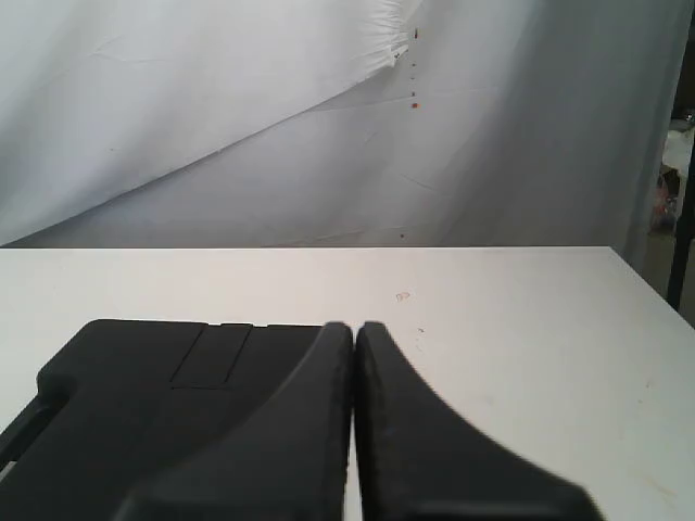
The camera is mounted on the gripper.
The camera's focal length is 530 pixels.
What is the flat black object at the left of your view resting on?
A white tabletop

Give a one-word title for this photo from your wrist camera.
Workspace

Is the distance from the camera to the case at <164, 392> greater than the distance to the spot at pixel <312, 256>? (yes/no)
No.

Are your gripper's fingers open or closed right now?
Closed, or very nearly

